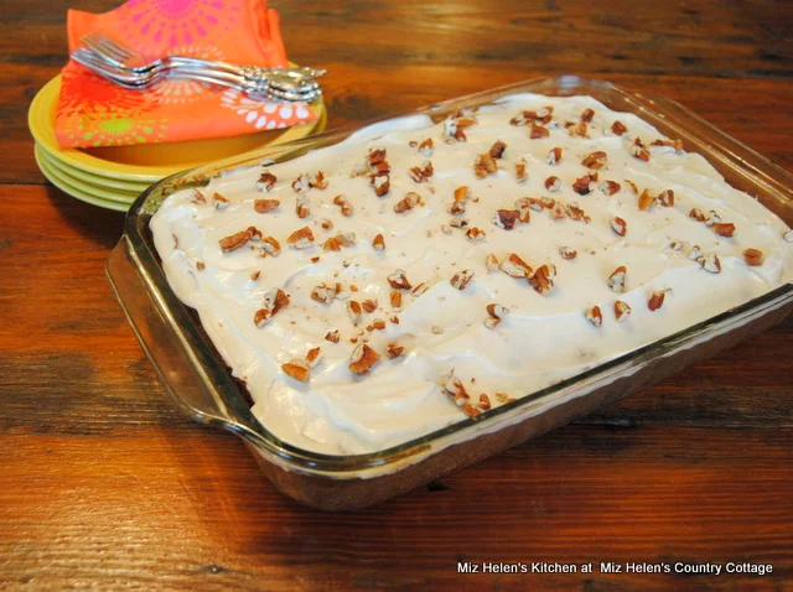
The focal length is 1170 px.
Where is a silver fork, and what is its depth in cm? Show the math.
Pixel: (201, 74)
Edges: (72, 57), (320, 92)
Apparent size = sqrt((320 - 72)^2 + (92 - 57)^2) = 250 px
True size ≈ 16.8 cm
Distance from the camera = focal length * true size / apparent size = 1170 * 16.8 / 250 = 78.6 cm
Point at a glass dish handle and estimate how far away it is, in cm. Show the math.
Pixel: (161, 339)
Edges: (112, 253), (221, 426)
Apparent size = sqrt((221 - 112)^2 + (426 - 253)^2) = 204 px
True size ≈ 10.4 cm
Distance from the camera = focal length * true size / apparent size = 1170 * 10.4 / 204 = 59.6 cm
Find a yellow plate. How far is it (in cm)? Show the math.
Pixel: (151, 155)
Edges: (35, 138), (320, 130)
Apparent size = sqrt((320 - 35)^2 + (138 - 130)^2) = 285 px
True size ≈ 18.7 cm
Distance from the camera = focal length * true size / apparent size = 1170 * 18.7 / 285 = 76.8 cm
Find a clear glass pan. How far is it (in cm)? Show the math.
Pixel: (465, 437)
Edges: (162, 383), (792, 224)
Apparent size = sqrt((792 - 162)^2 + (383 - 224)^2) = 650 px
True size ≈ 32.8 cm
Distance from the camera = focal length * true size / apparent size = 1170 * 32.8 / 650 = 59.0 cm
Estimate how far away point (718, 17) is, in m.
1.032
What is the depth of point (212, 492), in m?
0.602
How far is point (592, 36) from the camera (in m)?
0.992
